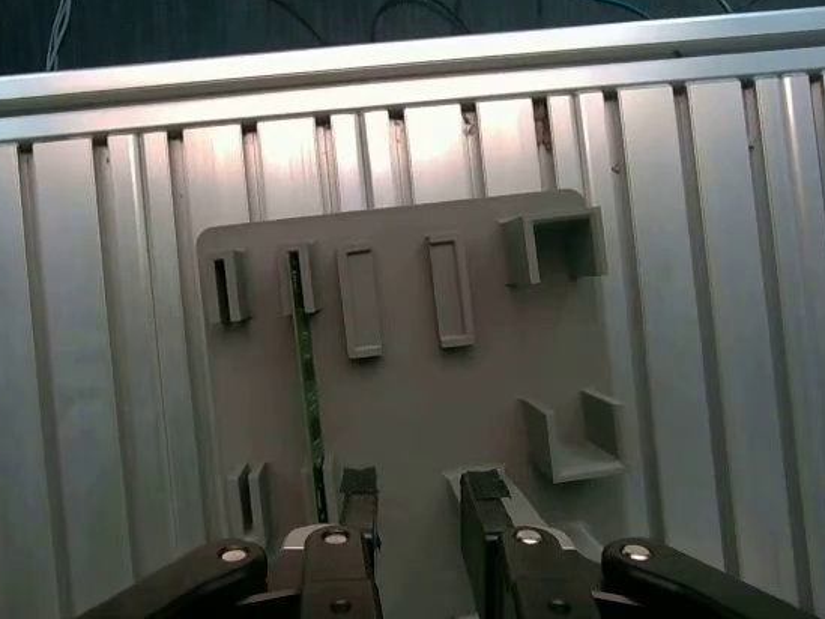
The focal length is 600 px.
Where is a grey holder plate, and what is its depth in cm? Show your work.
Pixel: (456, 322)
Edge pixels: (218, 433), (608, 391)
Size in pixels = √((608 - 218)² + (433 - 391)²) = 392 px
True size ≈ 20.6 cm
Depth = focal length · true size / size in pixels = 600 · 20.6 / 392 = 31.5 cm
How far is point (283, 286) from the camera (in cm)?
30.6
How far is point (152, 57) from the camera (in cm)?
114.5
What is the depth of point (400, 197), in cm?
32.2
